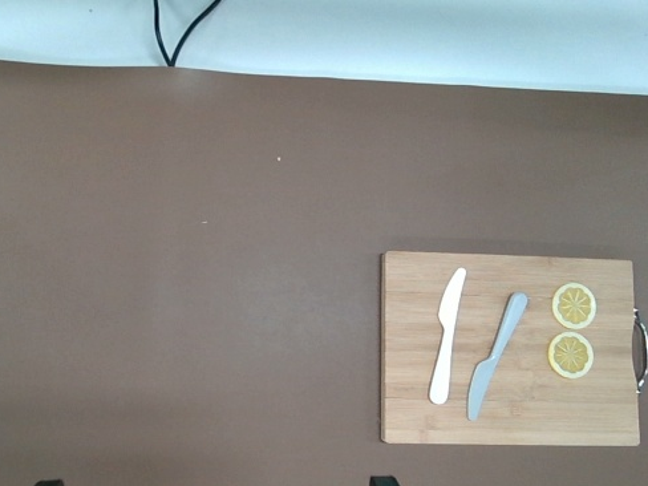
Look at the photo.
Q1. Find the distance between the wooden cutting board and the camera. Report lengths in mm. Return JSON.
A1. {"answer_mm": 642}

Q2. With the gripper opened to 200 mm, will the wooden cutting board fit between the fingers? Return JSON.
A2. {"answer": false}

